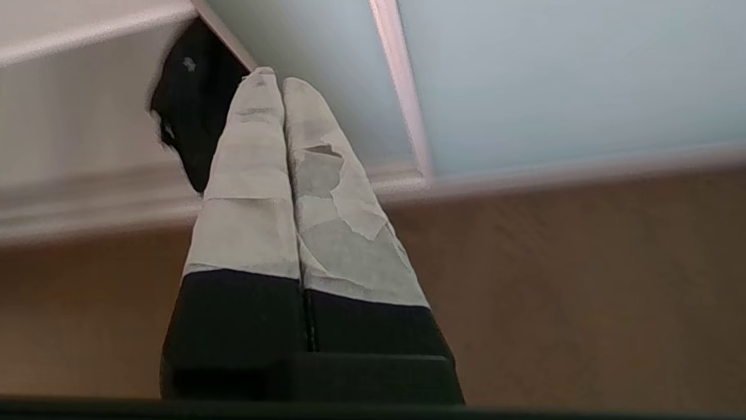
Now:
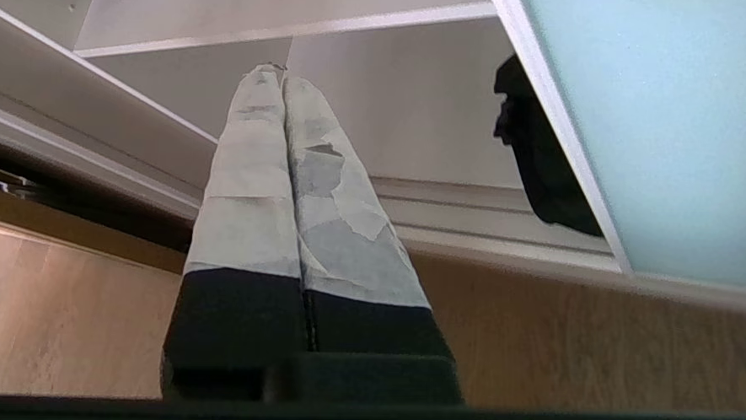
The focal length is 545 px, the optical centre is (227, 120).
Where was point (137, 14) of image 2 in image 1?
out of view
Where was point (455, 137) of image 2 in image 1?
[137, 132]
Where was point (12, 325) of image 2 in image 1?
out of view
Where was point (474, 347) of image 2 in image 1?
[177, 291]
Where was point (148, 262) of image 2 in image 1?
out of view
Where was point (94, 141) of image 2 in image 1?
out of view
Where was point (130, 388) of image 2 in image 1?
out of view
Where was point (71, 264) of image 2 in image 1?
out of view
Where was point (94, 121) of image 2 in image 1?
out of view
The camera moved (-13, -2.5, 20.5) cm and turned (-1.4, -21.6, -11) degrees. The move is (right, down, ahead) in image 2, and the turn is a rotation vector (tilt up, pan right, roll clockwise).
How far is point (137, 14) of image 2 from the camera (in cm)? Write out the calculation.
In image 1: out of view, so can't triangulate
Depth: about 66.0 cm
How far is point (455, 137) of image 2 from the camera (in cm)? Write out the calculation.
In image 1: (137, 132)
Lens distortion: small
Without the rotation = (137, 132) rotated by (1.4, 21.6, 11) degrees = (344, 121)
Disparity in x = 344 - 455 = -111 px
Pixels from centre = 344 - 227 = 117 px
Depth = (focal length * move right - pixels from centre * move ahead) / disparity = (545 * (-13) - 117 * 20.5) / (-111) = (-7085 - 2398.5) / (-111) = -9483.5 / (-111) = 85.4 cm
